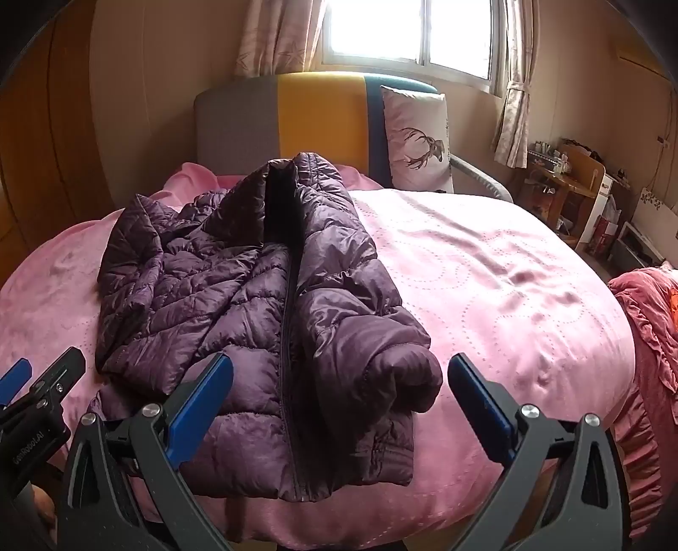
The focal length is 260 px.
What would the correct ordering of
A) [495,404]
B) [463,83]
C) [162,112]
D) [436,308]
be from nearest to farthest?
[495,404]
[436,308]
[162,112]
[463,83]

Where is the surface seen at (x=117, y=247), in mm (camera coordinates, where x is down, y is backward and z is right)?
(-60, -339, -398)

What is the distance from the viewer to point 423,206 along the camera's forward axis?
1.620ft

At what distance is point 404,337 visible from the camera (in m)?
0.15

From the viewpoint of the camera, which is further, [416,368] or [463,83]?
[463,83]

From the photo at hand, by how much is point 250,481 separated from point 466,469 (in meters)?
0.20

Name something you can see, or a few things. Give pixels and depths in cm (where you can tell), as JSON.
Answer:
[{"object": "red ruffled blanket", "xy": [648, 322]}, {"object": "cluttered desk", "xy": [564, 187]}, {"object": "deer-print pillow", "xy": [420, 140], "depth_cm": 90.9}, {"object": "pink bedspread", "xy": [509, 276], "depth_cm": 35.0}, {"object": "dark purple quilted puffer jacket", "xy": [263, 297], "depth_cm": 26.8}]

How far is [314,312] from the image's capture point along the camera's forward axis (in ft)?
0.63

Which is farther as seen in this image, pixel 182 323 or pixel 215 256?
pixel 215 256

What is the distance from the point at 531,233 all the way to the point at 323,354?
0.57 metres

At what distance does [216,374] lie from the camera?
0.10 m

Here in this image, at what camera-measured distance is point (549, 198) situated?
4.132ft

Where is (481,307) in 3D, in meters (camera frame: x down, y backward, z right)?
(0.034, -0.302, 0.189)

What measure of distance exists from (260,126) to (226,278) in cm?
90.2

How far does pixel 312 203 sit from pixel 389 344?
239mm

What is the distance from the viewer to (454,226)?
1.471 ft

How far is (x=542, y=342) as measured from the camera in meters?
0.25

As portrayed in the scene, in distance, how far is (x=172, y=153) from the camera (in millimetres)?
1075
